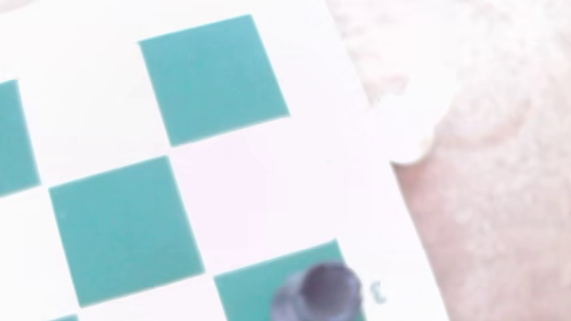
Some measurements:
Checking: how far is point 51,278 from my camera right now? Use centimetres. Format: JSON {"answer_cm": 19}
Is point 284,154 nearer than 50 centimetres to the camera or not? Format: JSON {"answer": true}
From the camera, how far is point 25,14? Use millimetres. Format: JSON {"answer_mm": 218}
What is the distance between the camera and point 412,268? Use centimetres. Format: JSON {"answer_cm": 20}
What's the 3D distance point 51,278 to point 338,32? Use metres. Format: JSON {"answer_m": 0.11}
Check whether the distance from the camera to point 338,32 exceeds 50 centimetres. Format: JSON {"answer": false}
